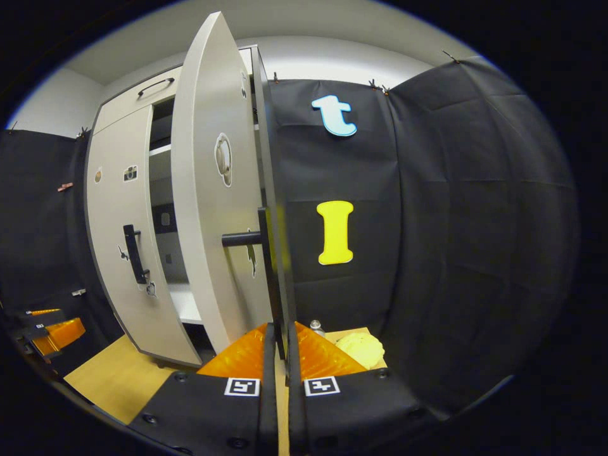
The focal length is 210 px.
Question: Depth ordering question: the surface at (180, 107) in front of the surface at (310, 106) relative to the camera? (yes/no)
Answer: yes

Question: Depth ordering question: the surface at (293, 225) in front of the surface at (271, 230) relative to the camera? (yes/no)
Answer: no

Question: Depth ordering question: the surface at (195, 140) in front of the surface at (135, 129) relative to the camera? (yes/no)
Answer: yes

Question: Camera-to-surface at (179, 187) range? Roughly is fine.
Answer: The depth of the surface at (179, 187) is 9 cm.

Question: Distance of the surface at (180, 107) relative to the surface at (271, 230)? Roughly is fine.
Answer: Straight-line distance, the surface at (271, 230) to the surface at (180, 107): 11 cm.

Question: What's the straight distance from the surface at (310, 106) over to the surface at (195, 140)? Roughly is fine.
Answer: Going straight from the surface at (310, 106) to the surface at (195, 140) covers 87 cm.

